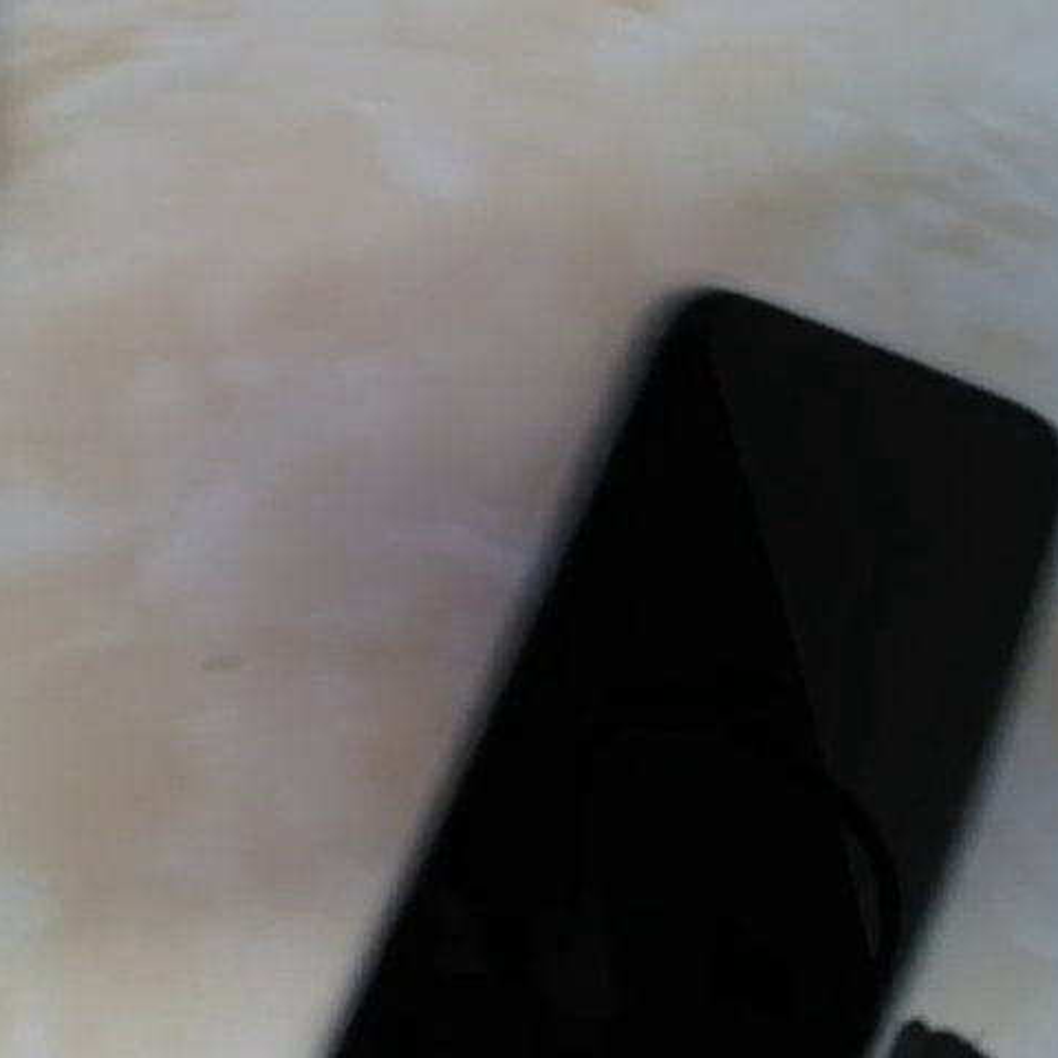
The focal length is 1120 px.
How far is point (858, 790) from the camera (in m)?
0.146
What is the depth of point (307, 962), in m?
0.158
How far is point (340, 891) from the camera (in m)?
0.159
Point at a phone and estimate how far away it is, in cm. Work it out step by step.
Position in the image: (686, 847)
Opposite edges: (511, 658), (951, 851)
Apparent size = sqrt((951 - 511)**2 + (851 - 658)**2) = 480 px
Real size ~ 6.8 cm
Distance = focal length * real size / apparent size = 1120 * 6.8 / 480 = 15.9 cm
